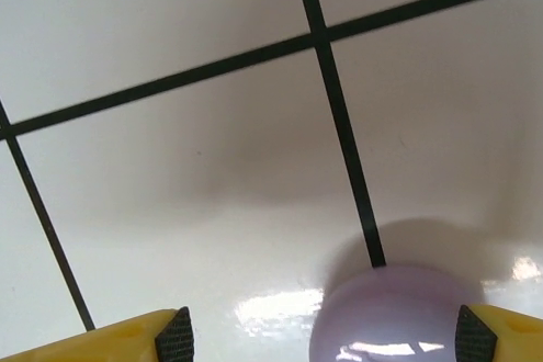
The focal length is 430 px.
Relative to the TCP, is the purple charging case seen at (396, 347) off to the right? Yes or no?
yes
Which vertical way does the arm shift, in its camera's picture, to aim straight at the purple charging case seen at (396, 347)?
down
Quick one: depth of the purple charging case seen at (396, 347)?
111 mm
